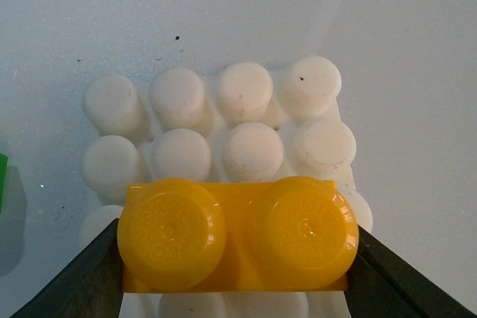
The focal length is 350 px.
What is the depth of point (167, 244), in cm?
7.7
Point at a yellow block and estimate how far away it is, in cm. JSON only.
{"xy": [283, 235], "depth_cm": 7.8}
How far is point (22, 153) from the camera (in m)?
0.182
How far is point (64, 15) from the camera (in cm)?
20.7
